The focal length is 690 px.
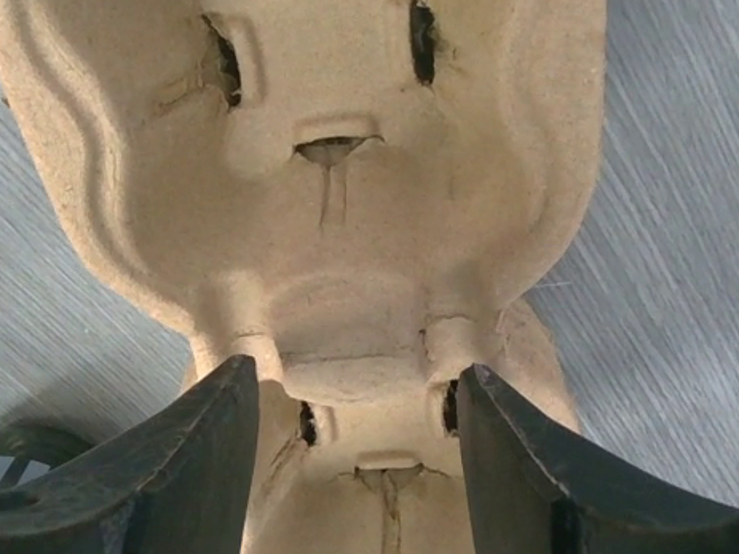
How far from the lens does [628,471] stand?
0.283 feet

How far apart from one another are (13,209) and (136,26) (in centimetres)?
11.8

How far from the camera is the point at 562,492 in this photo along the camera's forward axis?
7.7 cm

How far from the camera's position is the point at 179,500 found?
86 millimetres

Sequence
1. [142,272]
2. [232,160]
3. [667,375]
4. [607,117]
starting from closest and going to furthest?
[142,272]
[232,160]
[607,117]
[667,375]

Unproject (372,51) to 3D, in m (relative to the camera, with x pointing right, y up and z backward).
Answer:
(0.001, 0.051, -0.158)

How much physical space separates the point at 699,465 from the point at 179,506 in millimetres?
257

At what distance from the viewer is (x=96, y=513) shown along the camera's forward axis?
0.067 metres

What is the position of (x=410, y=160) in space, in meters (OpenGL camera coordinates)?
(0.010, 0.027, -0.161)

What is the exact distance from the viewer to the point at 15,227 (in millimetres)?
231

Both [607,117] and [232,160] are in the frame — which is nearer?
[232,160]

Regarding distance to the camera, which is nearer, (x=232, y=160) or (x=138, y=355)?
(x=232, y=160)

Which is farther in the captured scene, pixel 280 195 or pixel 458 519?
pixel 458 519

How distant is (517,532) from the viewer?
0.288ft

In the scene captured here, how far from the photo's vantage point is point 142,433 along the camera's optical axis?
10.0 centimetres

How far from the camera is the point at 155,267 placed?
0.146m

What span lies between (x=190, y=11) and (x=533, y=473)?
12.1cm

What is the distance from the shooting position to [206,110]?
0.156 meters

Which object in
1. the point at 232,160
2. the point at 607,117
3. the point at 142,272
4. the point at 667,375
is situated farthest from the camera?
the point at 667,375

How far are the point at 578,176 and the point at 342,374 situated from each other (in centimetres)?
6.2

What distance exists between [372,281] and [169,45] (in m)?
0.065

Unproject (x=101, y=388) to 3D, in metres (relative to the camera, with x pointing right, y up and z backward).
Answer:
(-0.104, -0.044, -0.267)

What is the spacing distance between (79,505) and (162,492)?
0.034 ft
